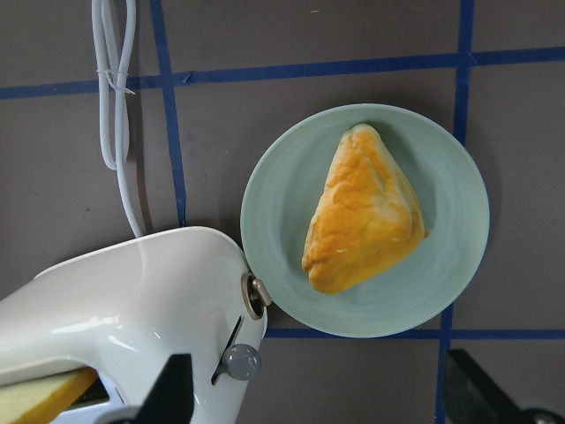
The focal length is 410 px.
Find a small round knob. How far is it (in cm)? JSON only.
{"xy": [240, 358], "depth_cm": 24.9}
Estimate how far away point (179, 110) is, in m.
0.347
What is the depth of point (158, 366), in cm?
22.8
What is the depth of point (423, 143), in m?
0.319
